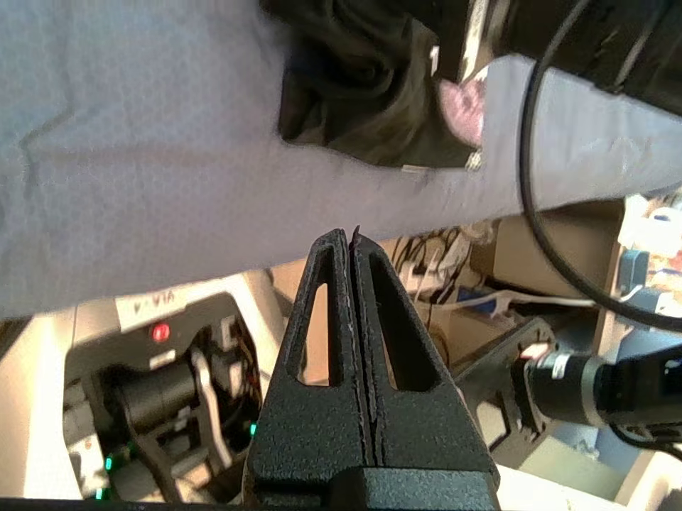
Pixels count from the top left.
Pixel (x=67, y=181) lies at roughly 0.252m from the camera.
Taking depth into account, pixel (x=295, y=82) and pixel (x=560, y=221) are 1.142m apart.
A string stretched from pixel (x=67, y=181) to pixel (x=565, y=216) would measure 1.276m.
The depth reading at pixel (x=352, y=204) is 0.431m.
